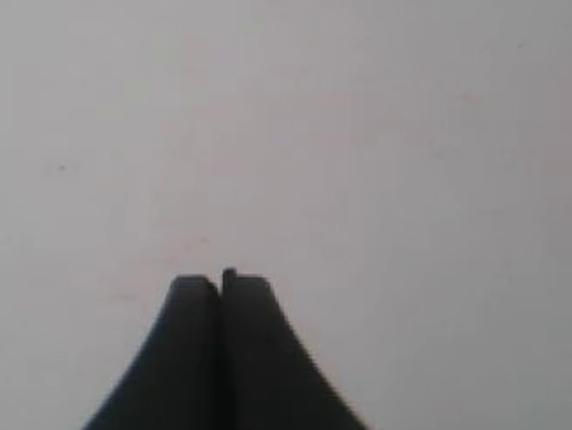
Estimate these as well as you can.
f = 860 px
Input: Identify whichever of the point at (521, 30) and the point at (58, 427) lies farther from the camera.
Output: The point at (521, 30).
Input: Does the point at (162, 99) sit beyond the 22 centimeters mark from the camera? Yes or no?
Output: Yes.
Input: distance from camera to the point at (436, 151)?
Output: 36.1 centimeters.
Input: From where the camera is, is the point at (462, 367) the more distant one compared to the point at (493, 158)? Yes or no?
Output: No.
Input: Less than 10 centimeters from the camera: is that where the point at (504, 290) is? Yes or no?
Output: No.
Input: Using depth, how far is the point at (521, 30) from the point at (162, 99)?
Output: 17.4 centimeters.
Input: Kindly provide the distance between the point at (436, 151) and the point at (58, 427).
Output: 18.3 centimeters.
